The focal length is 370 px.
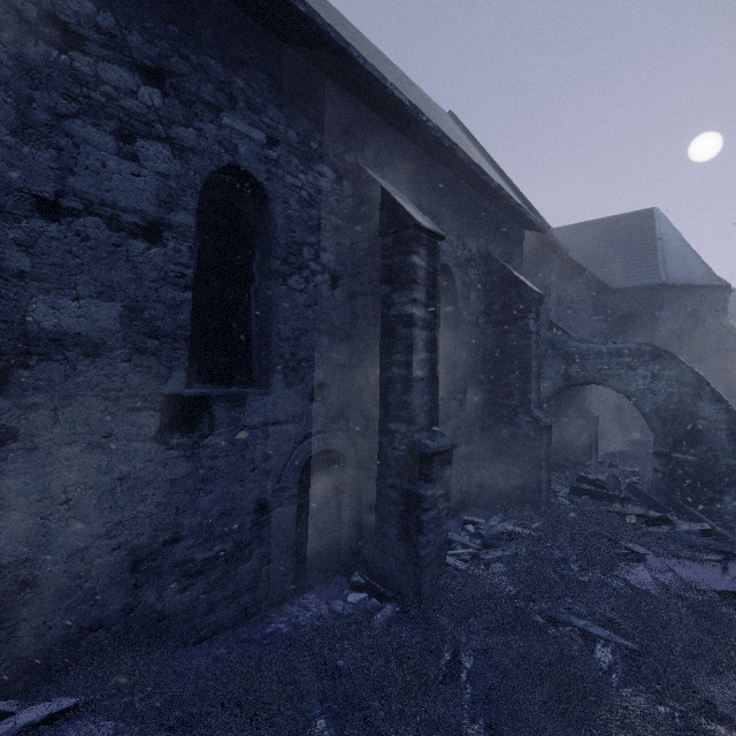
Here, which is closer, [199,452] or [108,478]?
[108,478]

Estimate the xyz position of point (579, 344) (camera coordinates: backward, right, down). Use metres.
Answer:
(-9.88, 5.66, -0.63)

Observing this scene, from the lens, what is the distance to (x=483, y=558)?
5.87 metres

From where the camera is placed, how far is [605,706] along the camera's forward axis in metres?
3.17

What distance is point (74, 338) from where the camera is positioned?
324cm

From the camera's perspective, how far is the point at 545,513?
7.63m

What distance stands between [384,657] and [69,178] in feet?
17.0

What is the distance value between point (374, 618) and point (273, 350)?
3254 millimetres

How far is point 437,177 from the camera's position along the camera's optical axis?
712cm

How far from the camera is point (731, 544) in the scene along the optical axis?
6.25 meters

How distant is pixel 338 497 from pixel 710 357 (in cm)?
1948

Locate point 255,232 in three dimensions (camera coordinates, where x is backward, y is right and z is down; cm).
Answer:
(-479, -146, -176)

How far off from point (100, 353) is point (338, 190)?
3.74 meters

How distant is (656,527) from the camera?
23.6ft

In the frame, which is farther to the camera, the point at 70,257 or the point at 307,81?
the point at 307,81

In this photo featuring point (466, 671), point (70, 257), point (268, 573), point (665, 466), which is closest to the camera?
point (70, 257)

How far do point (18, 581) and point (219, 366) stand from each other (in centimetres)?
254

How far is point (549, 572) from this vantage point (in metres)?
5.16

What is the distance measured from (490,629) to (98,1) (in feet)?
24.1

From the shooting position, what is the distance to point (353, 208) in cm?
551

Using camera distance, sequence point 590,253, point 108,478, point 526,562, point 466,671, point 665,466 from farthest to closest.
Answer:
point 590,253, point 665,466, point 526,562, point 466,671, point 108,478

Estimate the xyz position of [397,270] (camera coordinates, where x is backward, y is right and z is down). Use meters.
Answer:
(-4.93, 0.39, -1.30)

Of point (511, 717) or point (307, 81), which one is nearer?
point (511, 717)
